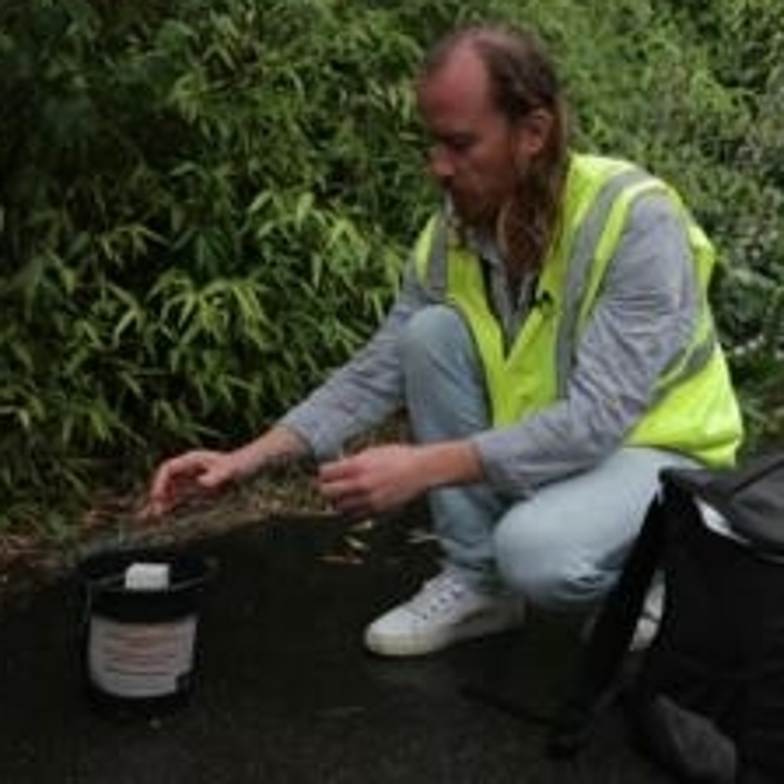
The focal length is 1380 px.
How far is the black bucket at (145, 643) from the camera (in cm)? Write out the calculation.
Edge pixels: (145, 549), (145, 717)
Real size ≈ 29.8 cm
Size in pixels = 717 - 549 = 168 px
Depth = focal length * real size / size in pixels = 1380 * 29.8 / 168 = 244.8 cm
